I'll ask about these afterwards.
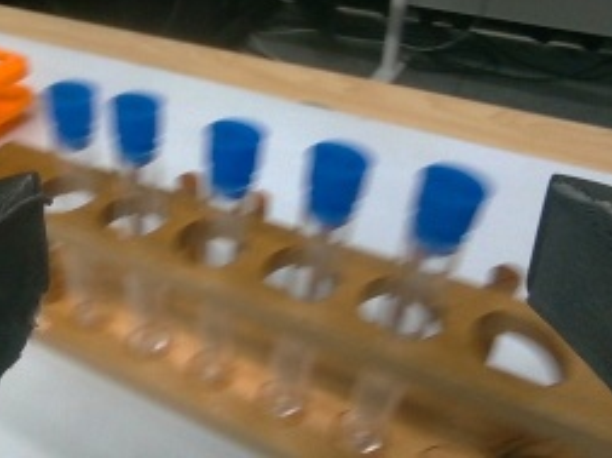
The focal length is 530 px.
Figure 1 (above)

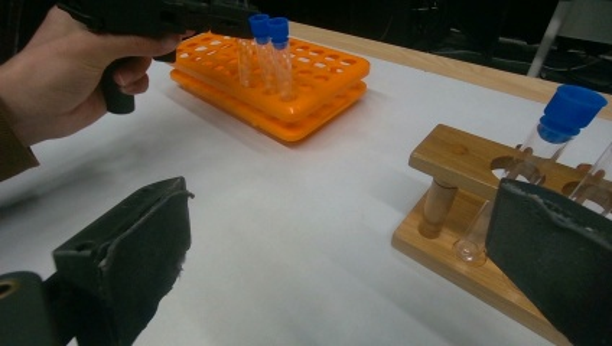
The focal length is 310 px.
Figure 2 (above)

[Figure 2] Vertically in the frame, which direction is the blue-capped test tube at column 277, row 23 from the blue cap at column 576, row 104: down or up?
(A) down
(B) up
(B)
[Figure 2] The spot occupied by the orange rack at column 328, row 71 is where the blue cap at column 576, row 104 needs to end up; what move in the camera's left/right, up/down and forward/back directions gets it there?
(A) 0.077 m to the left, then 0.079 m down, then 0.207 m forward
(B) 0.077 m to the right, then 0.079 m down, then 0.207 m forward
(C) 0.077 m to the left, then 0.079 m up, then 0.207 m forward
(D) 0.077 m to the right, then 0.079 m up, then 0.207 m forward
(C)
